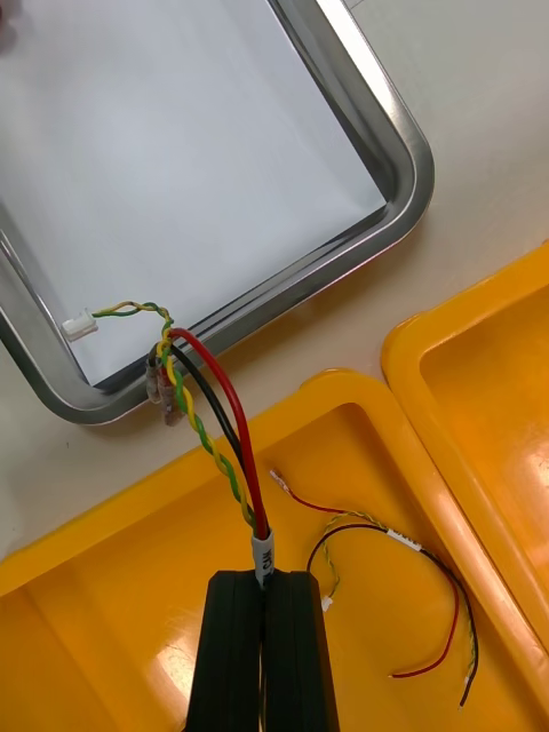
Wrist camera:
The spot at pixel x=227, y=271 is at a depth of 27.4 cm.
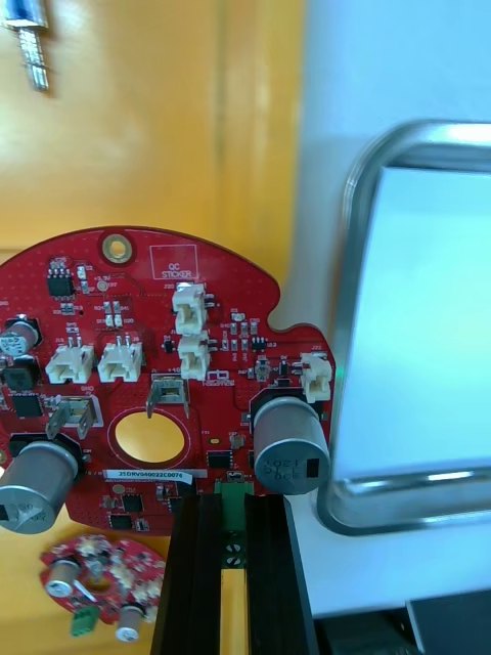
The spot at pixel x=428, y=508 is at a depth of 28.8 cm.
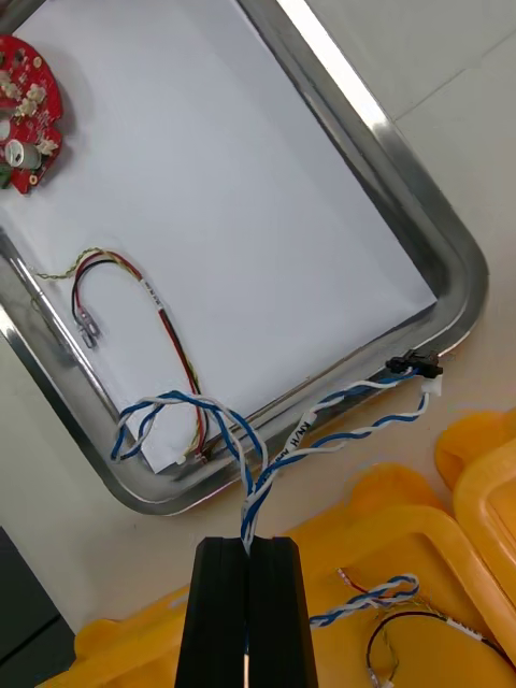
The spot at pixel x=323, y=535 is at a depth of 21.9 cm.
